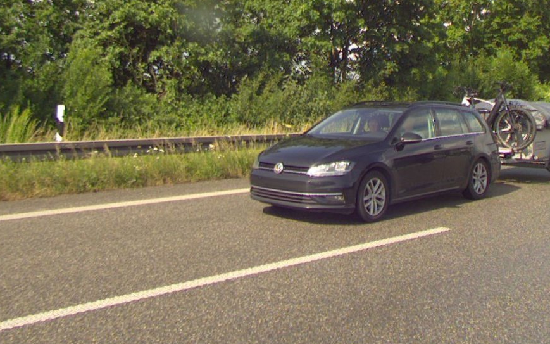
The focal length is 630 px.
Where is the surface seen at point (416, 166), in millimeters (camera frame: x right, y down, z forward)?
(1828, -69, 8173)

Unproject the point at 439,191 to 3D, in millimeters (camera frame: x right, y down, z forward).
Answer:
(2246, 241, 8699)

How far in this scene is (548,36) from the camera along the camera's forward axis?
108ft

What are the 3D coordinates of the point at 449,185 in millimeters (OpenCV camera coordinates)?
(2439, 178, 8870)

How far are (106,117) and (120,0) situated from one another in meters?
4.45

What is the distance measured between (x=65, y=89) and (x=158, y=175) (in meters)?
4.15

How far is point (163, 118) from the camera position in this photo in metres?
15.2

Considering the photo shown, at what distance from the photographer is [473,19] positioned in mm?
39229

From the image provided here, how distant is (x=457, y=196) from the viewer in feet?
31.4

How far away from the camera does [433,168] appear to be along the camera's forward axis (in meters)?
8.40

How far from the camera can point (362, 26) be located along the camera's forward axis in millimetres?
22334

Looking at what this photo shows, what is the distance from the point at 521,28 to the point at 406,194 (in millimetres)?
28611

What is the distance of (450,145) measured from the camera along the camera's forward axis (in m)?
8.62

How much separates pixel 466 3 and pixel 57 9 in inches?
883

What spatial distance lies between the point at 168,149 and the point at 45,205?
3.25m

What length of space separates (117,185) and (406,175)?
4883mm

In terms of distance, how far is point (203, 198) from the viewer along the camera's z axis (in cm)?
924

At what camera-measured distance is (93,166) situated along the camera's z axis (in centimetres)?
1041

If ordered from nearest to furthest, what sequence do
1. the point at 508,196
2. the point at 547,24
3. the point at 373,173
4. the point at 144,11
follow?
the point at 373,173, the point at 508,196, the point at 144,11, the point at 547,24

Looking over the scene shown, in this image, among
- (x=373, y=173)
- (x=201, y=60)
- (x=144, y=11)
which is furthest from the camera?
(x=201, y=60)

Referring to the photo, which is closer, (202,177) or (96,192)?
(96,192)

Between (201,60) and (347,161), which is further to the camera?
(201,60)

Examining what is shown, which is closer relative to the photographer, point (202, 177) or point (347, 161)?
point (347, 161)
